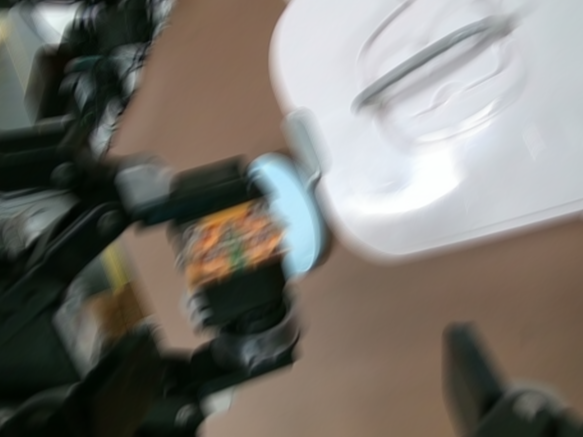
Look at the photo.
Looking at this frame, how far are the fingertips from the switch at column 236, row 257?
Around 46mm
